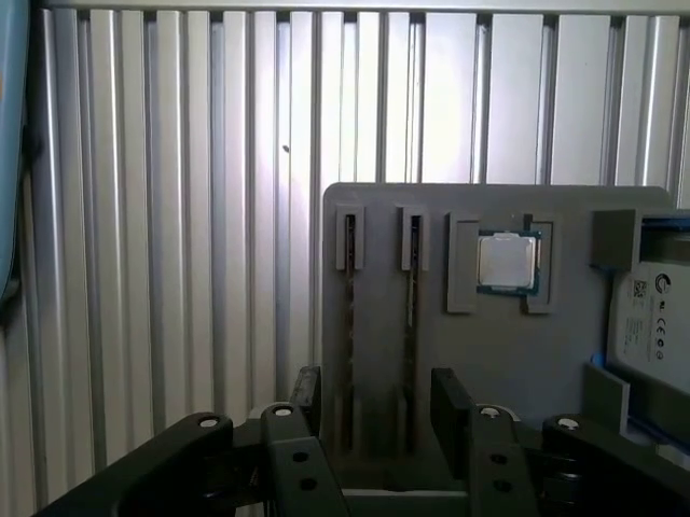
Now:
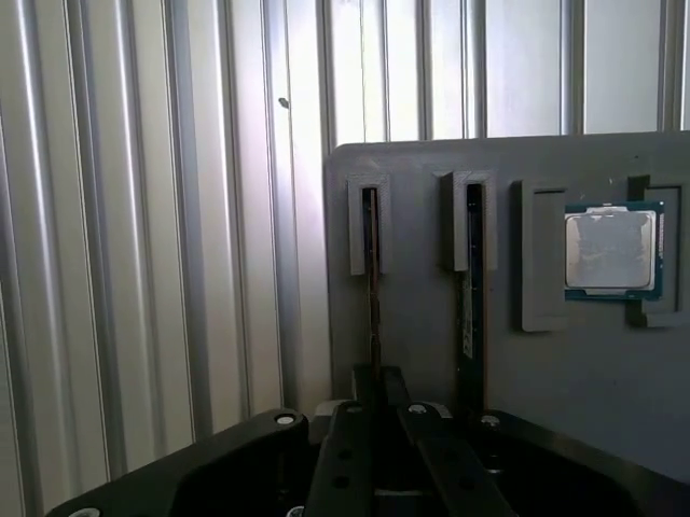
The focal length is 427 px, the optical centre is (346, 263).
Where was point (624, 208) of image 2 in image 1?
[517, 234]
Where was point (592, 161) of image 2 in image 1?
[498, 200]
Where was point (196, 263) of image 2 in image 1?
[220, 261]
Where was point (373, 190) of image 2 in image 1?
[353, 216]
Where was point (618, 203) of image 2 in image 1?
[513, 230]
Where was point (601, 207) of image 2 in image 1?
[502, 233]
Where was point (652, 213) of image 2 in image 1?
[533, 239]
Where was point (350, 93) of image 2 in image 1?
[334, 145]
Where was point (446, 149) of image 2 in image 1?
[402, 189]
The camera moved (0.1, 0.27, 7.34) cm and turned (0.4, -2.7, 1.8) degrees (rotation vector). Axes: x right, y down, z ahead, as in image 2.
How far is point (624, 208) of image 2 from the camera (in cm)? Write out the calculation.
In image 1: (517, 234)
Lens distortion: small
Corrected for the turn = (517, 234) rotated by (-0.4, 2.7, -1.8) degrees = (540, 231)
Shift in x = 540 - 624 = -84 px
Pixels from centre = 540 - 346 = 194 px
Depth = (focal length * move right - pixels from centre * move ahead) / shift = (427 * 0.1 - 194 * 7.34) / (-84) = (42.7 - 1423.96) / (-84) = -1381.26 / (-84) = 16.4 cm
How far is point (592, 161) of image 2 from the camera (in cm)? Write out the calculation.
In image 1: (498, 200)
Lens distortion: small
Corrected for the turn = (498, 200) rotated by (-0.4, 2.7, -1.8) degrees = (519, 197)
Shift in x = 519 - 592 = -73 px
Pixels from centre = 519 - 346 = 173 px
Depth = (focal length * move right - pixels from centre * move ahead) / shift = (427 * 0.1 - 173 * 7.34) / (-73) = (42.7 - 1269.82) / (-73) = -1227.12 / (-73) = 16.8 cm
